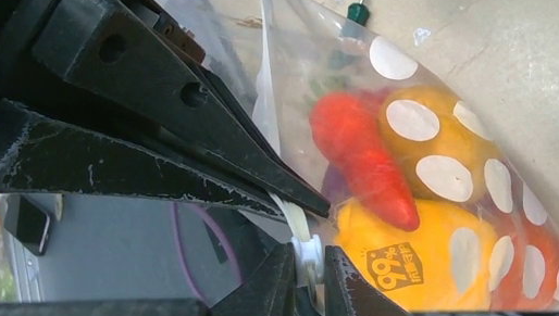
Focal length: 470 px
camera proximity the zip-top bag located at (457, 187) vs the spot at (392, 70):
the zip-top bag located at (457, 187)
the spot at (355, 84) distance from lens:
24.6 cm
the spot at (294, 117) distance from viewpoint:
21.2 cm
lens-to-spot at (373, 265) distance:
19.0 cm
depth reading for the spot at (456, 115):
26.7 cm
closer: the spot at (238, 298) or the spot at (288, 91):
the spot at (238, 298)
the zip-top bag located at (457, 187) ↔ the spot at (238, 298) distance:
16.5 cm
